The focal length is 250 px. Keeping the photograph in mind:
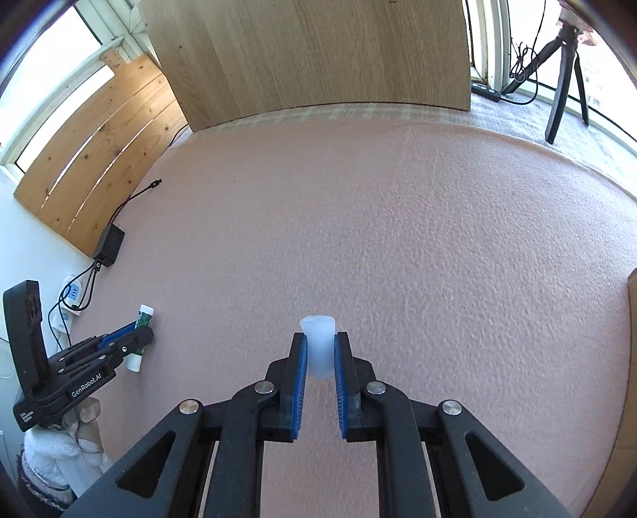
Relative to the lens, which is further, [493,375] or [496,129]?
[496,129]

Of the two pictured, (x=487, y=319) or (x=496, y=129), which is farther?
(x=496, y=129)

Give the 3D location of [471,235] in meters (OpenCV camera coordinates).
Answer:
(0.112, -0.030, 0.155)

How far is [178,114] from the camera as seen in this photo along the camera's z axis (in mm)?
453

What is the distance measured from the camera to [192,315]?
0.664ft

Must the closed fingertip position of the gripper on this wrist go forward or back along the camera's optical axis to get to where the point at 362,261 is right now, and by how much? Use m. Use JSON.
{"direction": "forward", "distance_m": 0.045}

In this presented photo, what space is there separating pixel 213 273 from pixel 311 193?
0.387 ft

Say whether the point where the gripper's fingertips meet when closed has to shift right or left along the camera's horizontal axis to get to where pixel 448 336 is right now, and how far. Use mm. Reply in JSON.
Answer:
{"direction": "right", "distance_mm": 78}

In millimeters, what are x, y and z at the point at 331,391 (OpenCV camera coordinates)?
(7, 72, 142)

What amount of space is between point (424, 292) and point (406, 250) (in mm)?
34

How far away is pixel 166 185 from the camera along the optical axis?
0.353 metres

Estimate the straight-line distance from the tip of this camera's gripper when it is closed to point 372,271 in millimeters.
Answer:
66

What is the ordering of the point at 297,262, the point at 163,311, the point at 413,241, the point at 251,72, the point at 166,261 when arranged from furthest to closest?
the point at 251,72, the point at 166,261, the point at 163,311, the point at 297,262, the point at 413,241

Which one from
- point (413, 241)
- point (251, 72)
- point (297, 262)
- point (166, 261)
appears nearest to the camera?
point (413, 241)

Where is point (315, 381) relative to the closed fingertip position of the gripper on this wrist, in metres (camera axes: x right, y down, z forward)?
(-0.004, 0.030, 0.018)

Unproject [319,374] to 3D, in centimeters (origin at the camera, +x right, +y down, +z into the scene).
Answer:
(0.0, 5.3, 12.6)

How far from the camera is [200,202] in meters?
0.280

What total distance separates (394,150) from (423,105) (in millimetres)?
118

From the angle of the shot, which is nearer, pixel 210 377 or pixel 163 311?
pixel 210 377

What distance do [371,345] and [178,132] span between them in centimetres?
62.9

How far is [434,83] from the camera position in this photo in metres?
0.208

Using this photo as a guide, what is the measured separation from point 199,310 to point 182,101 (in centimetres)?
48.4

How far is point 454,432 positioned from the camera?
5.1cm

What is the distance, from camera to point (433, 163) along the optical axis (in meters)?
0.193

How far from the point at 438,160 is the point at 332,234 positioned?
127 mm

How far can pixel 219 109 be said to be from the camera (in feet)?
1.211

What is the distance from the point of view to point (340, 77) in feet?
0.835
